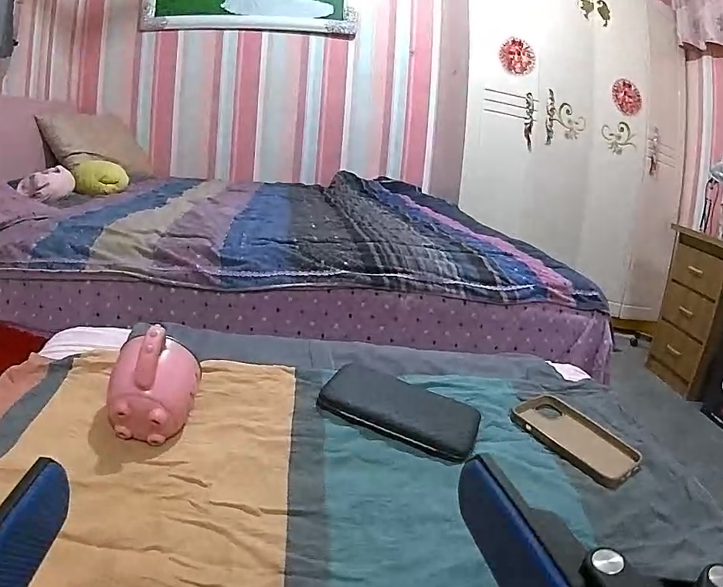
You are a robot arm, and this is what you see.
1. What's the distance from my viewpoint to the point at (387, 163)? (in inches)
114.0 inches.
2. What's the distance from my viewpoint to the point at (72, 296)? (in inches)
36.2 inches.
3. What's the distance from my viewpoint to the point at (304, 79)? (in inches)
105.9 inches.
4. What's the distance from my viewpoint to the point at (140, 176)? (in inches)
94.1 inches.
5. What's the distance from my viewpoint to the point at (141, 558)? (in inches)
9.3 inches.
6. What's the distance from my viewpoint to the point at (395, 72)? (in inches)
107.8 inches.
